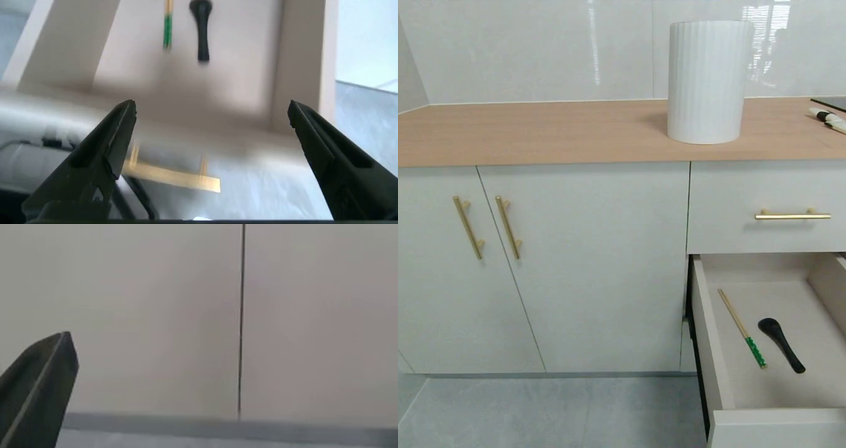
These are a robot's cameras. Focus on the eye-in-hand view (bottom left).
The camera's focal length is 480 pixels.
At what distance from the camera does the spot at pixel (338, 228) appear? Approximately 60.8 cm.
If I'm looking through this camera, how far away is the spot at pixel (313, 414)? I'd say 83.1 cm.
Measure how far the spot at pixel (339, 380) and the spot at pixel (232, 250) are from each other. Straight line: 29.3 cm.
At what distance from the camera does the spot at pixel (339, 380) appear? The depth is 77.4 cm.
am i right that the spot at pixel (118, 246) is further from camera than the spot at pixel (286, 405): No
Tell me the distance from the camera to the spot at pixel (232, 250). 64.7 cm, roughly.
